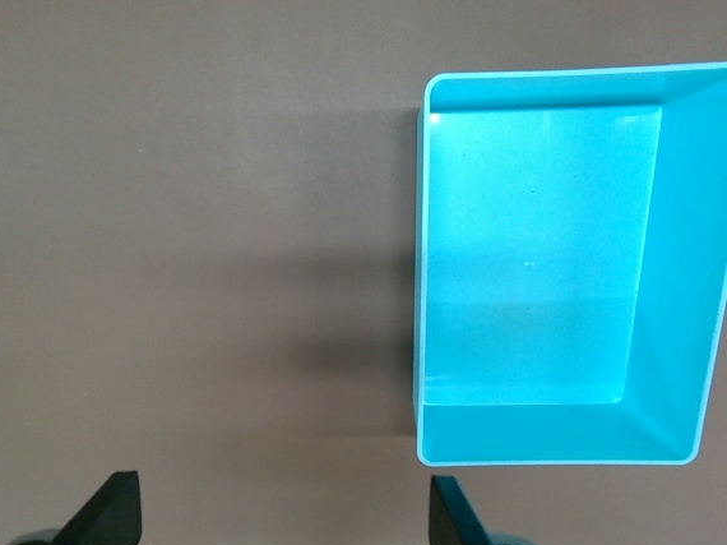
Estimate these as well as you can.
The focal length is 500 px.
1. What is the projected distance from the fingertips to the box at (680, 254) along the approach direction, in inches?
Approx. 10.7 in.
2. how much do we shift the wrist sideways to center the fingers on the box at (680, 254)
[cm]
Maybe 32.8 cm right.
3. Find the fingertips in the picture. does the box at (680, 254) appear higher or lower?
In the picture, the box at (680, 254) appears higher than the fingertips.
